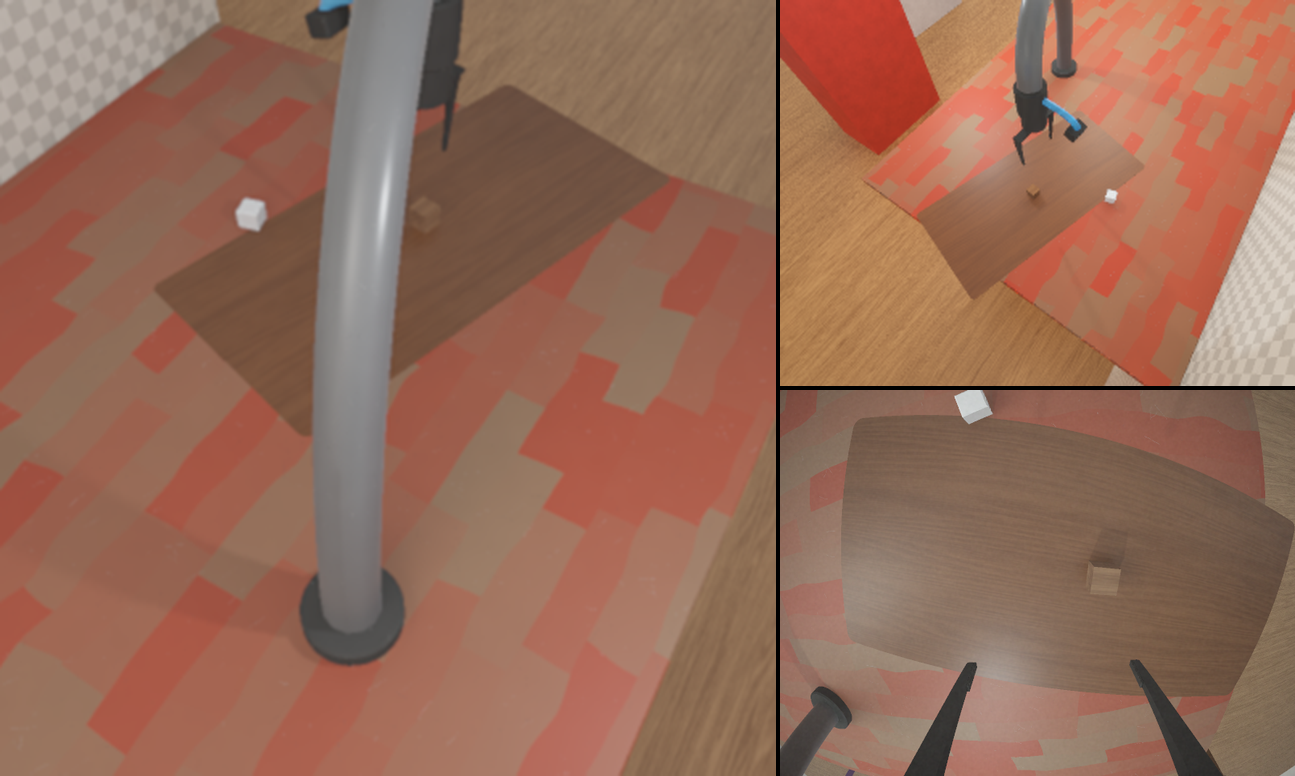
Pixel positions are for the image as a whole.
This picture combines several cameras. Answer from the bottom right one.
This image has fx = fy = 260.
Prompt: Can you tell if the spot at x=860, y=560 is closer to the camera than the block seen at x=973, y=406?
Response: No.

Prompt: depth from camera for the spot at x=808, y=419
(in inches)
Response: Approximately 7.9 inches.

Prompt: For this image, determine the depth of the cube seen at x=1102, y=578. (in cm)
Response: Roughly 23.5 centimeters from the viewpoint.

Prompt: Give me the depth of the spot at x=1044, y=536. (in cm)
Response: 25.0 centimeters, roughly.

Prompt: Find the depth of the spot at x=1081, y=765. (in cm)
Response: Estimated at 36.1 centimeters.

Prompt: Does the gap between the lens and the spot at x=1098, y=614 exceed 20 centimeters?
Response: Yes.

